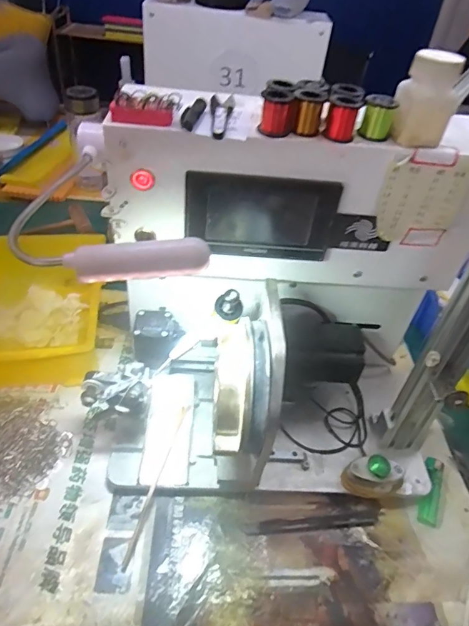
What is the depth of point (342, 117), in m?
0.35
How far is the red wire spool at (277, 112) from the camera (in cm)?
35.8
